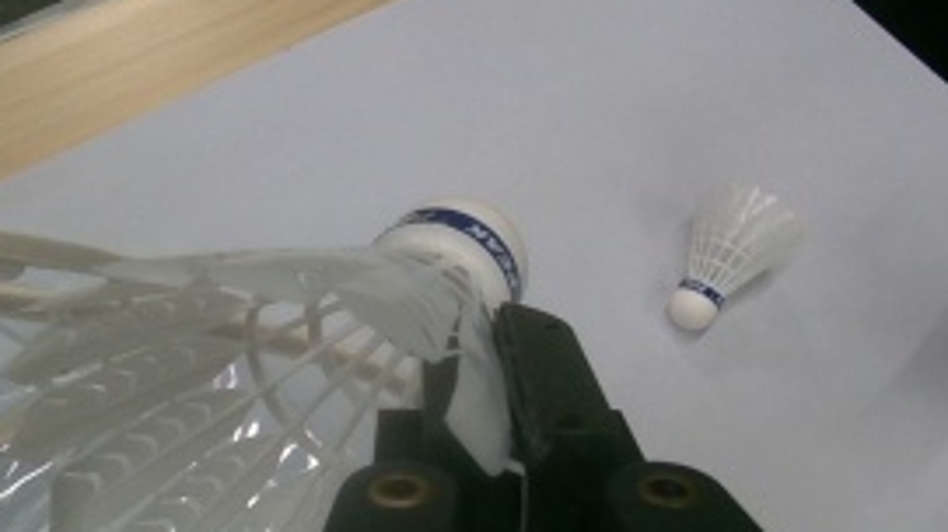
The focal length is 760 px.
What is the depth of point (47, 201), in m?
0.396
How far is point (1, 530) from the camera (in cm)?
33.2
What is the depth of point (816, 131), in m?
0.514
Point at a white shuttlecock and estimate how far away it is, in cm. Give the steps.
Location: (743, 229)
Edges: (668, 305), (775, 199)
Size in the image = √((775 - 668)² + (305 - 199)²) = 151 px
True size ≈ 7.9 cm
Distance = focal length · true size / size in the image = 760 · 7.9 / 151 = 39.8 cm
